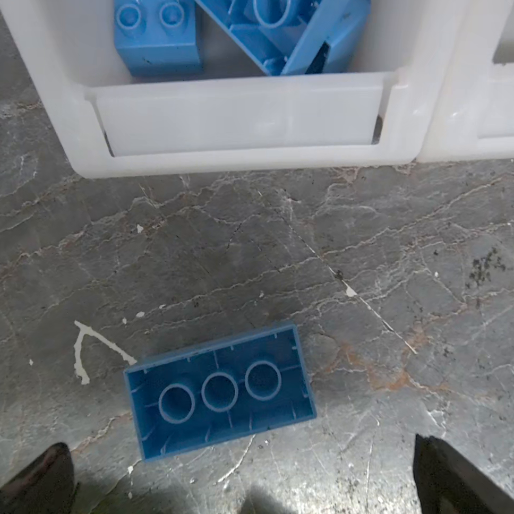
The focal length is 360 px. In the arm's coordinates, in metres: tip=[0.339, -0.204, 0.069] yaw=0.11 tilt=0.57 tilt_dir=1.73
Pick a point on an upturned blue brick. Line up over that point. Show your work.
Upturned blue brick: at (220, 390)
Where the gripper would land: (248, 429)
Error right in the image ≈ -0.011 m
Error up in the image ≈ 0.012 m
Image right, in the arm's axes = (cos(yaw), sin(yaw)) = (cos(0.11), sin(0.11)) = (0.994, 0.110)
Image up, in the arm's axes = (-sin(yaw), cos(yaw)) = (-0.110, 0.994)
Move = error right × image right + error up × image up = -0.011 × (0.994, 0.110) + 0.012 × (-0.110, 0.994) = (-0.012, 0.011) m
New position = tip + move = (0.339, -0.204) + (-0.012, 0.011) = (0.327, -0.193) m
Distance to move = √((-0.012)² + 0.011²) = 0.016 m
Lined up before the move (within 0.02 m)? 0.016 < 0.02, so yes
